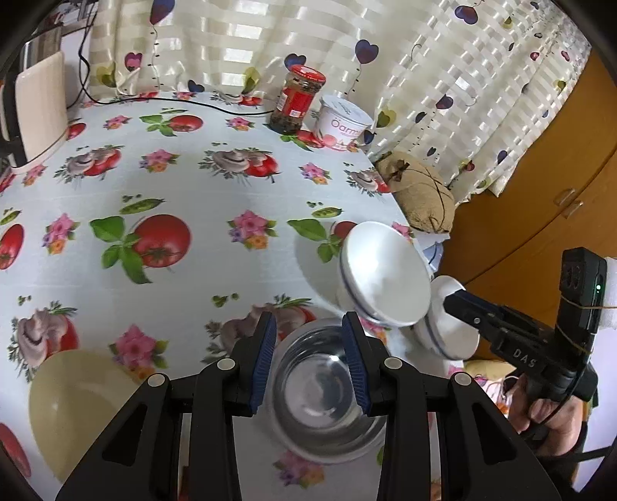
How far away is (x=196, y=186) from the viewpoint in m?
0.264

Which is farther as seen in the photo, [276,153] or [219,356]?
[276,153]

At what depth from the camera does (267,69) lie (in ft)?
1.208

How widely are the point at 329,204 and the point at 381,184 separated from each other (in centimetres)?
15.6

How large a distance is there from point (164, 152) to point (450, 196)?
78.2cm

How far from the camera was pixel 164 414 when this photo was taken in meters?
0.052

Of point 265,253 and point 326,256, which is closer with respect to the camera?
point 265,253

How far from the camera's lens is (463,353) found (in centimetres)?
21.9

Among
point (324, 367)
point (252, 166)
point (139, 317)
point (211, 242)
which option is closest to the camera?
point (139, 317)

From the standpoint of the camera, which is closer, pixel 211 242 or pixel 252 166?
pixel 211 242

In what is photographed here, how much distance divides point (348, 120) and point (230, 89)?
27.4 cm

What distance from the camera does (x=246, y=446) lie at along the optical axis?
148 mm

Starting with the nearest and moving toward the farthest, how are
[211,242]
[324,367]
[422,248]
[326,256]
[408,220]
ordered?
[324,367] < [211,242] < [326,256] < [408,220] < [422,248]

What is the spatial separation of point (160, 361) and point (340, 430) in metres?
0.173

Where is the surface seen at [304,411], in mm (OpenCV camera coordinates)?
(-2, 139, 183)

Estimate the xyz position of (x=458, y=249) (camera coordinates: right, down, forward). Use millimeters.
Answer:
(659, -41, 883)

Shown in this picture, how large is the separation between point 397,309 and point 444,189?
640 mm

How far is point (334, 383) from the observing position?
0.208 meters

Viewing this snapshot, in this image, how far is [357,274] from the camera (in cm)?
19.2

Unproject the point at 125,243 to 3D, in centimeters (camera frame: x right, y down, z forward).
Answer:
(-18.6, -1.6, 19.2)

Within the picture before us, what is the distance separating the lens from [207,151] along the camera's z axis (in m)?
0.304

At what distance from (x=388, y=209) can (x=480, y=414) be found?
0.387 m

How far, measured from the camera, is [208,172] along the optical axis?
28.3 centimetres
